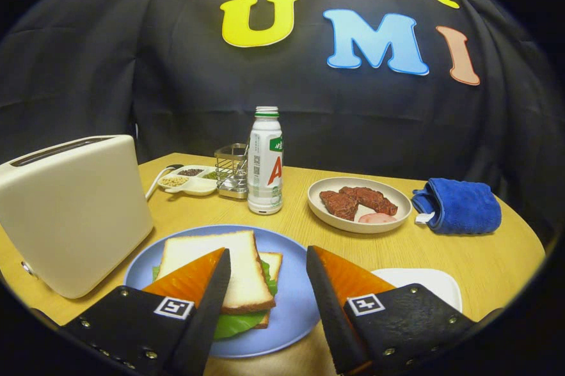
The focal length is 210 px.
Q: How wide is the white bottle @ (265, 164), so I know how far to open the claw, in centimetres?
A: roughly 5.8 centimetres
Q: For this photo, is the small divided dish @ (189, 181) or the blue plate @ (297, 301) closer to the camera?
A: The blue plate is in front.
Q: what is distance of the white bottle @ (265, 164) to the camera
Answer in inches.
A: It's roughly 13.4 inches from the lens.
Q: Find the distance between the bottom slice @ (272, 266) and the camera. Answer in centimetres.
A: Its depth is about 21.6 centimetres.
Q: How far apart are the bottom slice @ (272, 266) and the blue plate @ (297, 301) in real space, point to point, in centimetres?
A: I'd say 5.7 centimetres.
